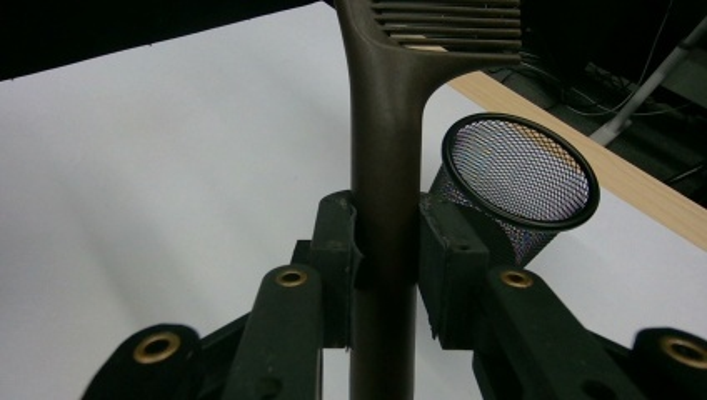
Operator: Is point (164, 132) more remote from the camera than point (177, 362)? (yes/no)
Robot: Yes.
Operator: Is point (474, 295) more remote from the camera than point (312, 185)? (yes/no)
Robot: No.
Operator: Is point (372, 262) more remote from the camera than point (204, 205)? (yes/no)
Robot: No.
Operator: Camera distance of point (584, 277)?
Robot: Approx. 279mm.
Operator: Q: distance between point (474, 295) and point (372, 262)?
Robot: Approx. 23mm.
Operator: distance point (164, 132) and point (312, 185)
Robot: Approx. 144mm.
